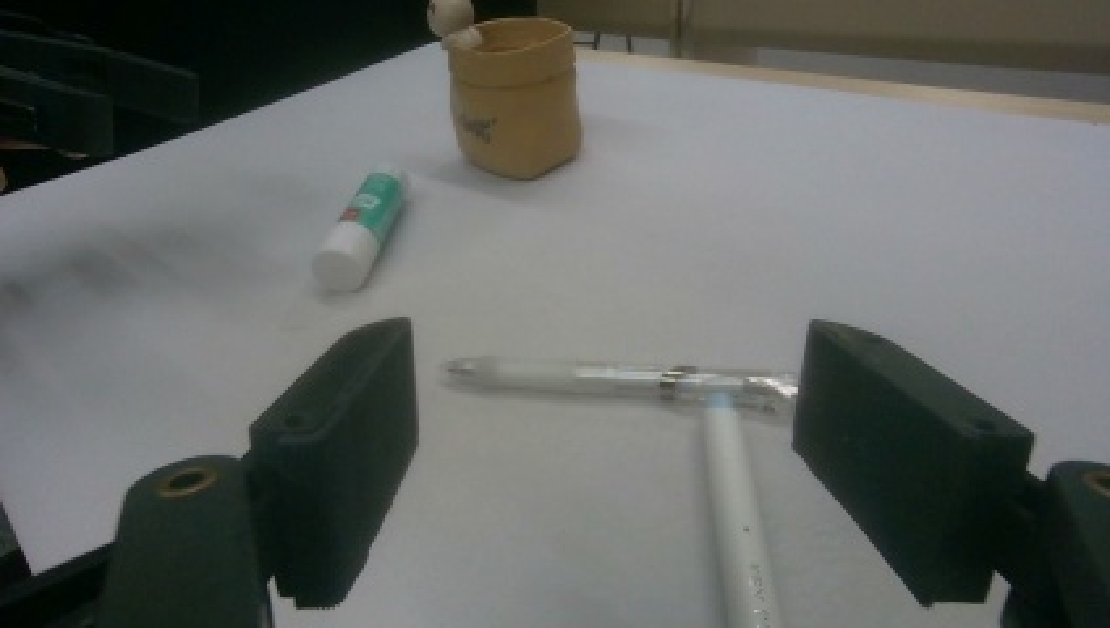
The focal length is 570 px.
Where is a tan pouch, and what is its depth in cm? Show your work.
Pixel: (514, 98)
Endpoints: (451, 101), (574, 95)
Apparent span = √((574 - 451)² + (101 - 95)²) = 123 px
True span ≈ 7.5 cm
Depth = focal length · true span / apparent span = 570 · 7.5 / 123 = 34.8 cm
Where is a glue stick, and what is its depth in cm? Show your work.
Pixel: (344, 257)
Endpoints: (341, 214), (383, 242)
Apparent span = √((383 - 341)² + (242 - 214)²) = 50 px
True span ≈ 2.4 cm
Depth = focal length · true span / apparent span = 570 · 2.4 / 50 = 27.4 cm
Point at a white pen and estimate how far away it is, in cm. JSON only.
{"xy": [760, 388], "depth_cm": 20.4}
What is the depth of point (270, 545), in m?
0.07
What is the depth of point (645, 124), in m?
0.41
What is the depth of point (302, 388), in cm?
7.3
